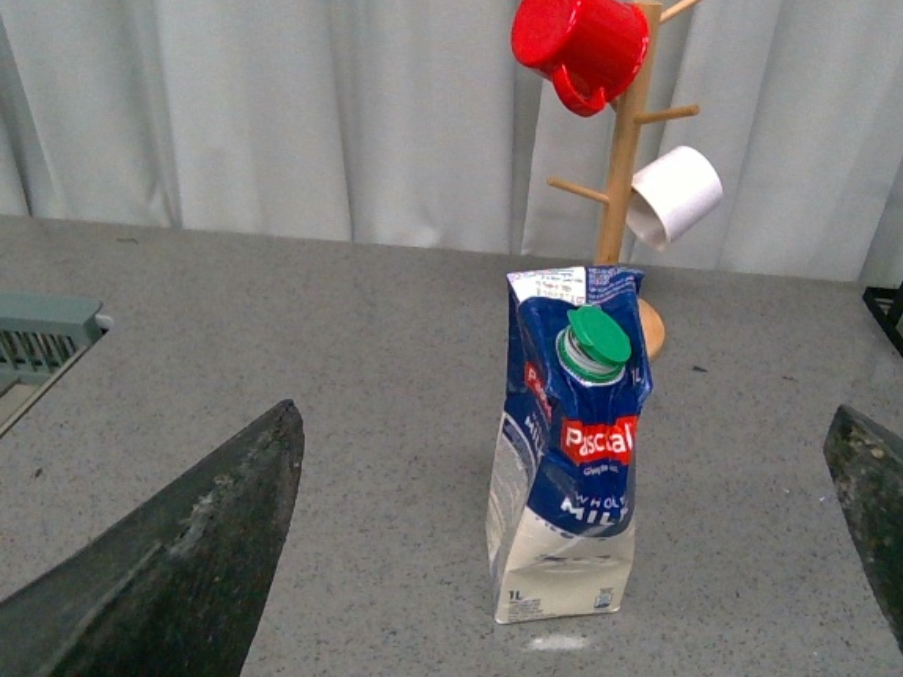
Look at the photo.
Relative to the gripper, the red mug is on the right.
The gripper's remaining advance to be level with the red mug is 36 centimeters.
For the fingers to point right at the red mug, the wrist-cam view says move up.
